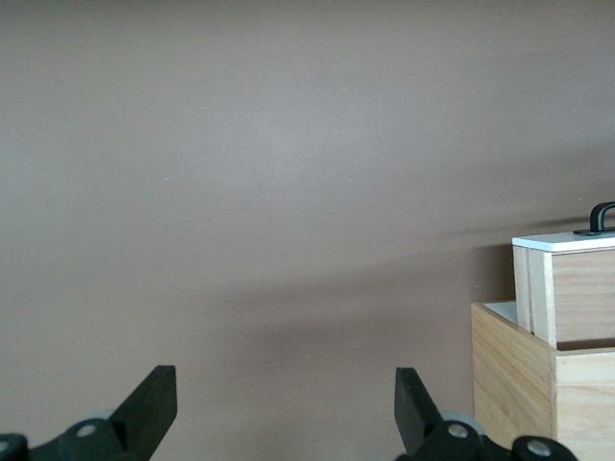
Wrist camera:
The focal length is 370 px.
Distance from the claw tips to the drawer at [572, 288] is estimated at forty-four centimetres.
